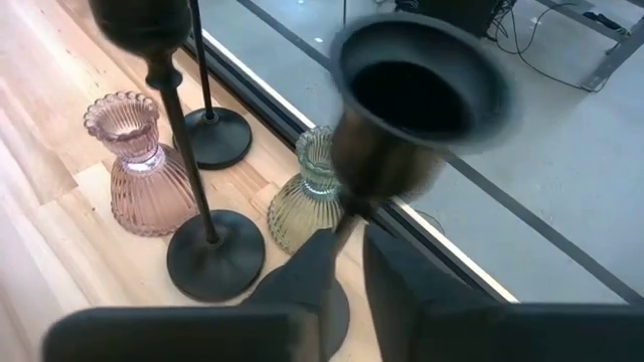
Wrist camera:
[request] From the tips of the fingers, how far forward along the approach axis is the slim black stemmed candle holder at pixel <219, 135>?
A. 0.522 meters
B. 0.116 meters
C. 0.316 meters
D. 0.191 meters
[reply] D. 0.191 meters
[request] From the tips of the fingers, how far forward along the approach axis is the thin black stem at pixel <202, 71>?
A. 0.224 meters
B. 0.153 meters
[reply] B. 0.153 meters
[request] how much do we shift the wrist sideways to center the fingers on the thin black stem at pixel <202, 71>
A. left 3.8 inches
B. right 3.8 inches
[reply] A. left 3.8 inches
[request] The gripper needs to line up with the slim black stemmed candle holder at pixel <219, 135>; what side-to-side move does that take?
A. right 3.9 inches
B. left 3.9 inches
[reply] B. left 3.9 inches
